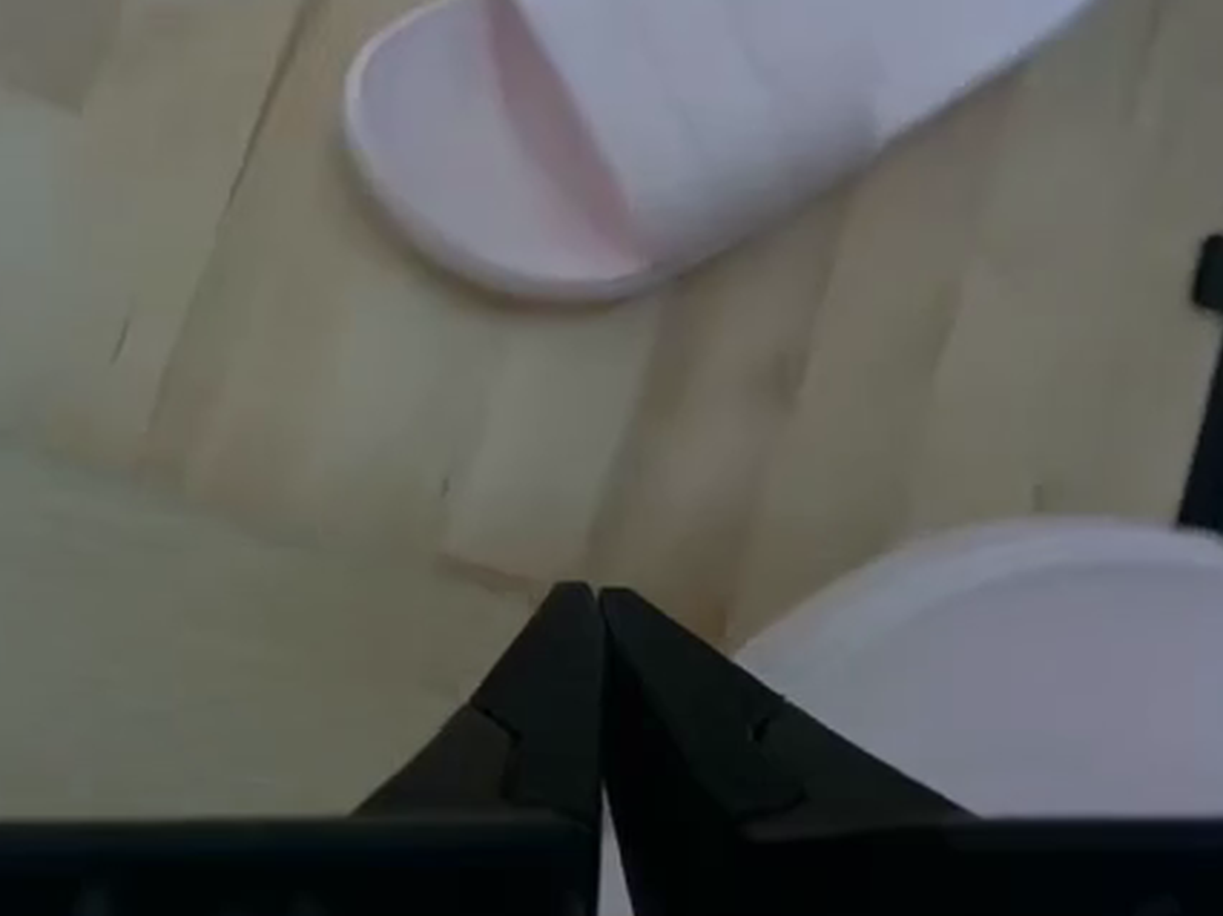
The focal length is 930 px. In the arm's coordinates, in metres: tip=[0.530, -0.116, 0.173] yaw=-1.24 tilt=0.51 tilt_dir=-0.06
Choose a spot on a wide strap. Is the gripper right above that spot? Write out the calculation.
Wide strap: pixel (724, 116)
Where the gripper would land: (430, 606)
Gap right in the image ≈ 0.071 m
Gap up in the image ≈ 0.129 m
Image right, in the arm's axes = (cos(yaw), sin(yaw)) = (cos(-1.24), sin(-1.24)) = (0.325, -0.946)
Image up, in the arm's axes = (-sin(yaw), cos(yaw)) = (0.946, 0.325)
Move = gap right × image right + gap up × image up = 0.071 × (0.325, -0.946) + 0.129 × (0.946, 0.325) = (0.145, -0.025) m
New position = tip + move = (0.530, -0.116) + (0.145, -0.025) = (0.675, -0.141) m
Distance to move = √(0.145² + (-0.025)²) = 0.147 m
Lined up (within 0.02 m)? 0.147 ≥ 0.02, so no
